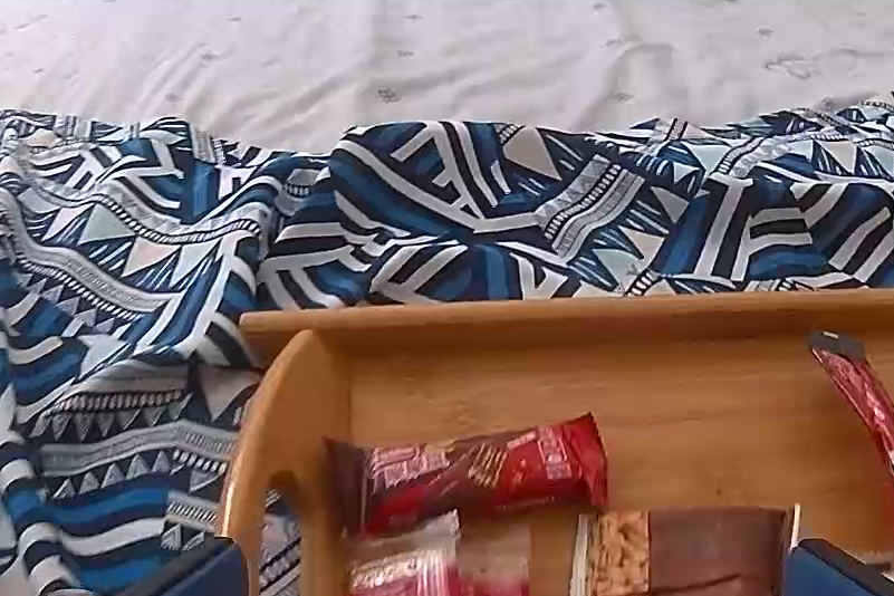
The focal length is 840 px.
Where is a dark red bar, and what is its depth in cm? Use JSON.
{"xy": [472, 472], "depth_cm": 26.1}
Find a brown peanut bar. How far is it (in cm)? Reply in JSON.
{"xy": [684, 573], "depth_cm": 23.6}
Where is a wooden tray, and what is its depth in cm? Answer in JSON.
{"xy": [640, 321], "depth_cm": 32.6}
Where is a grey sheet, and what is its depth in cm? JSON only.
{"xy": [416, 9], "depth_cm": 63.6}
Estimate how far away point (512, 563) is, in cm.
24.6
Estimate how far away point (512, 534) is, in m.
0.26
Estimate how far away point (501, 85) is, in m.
0.53
